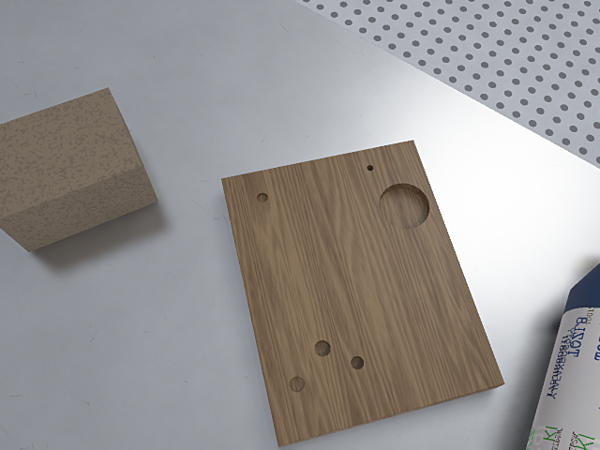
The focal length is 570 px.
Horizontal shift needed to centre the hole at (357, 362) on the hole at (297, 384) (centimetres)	3.9
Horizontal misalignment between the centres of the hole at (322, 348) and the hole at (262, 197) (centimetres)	11.2
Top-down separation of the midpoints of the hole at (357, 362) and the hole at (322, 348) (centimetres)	2.3
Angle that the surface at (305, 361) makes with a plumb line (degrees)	90
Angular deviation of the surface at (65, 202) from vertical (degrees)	0
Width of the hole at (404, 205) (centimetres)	3.6
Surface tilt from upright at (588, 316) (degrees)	36
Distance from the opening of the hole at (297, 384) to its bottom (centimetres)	0.3
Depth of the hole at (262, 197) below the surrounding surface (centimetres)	0.3
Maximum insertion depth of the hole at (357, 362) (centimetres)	0.6
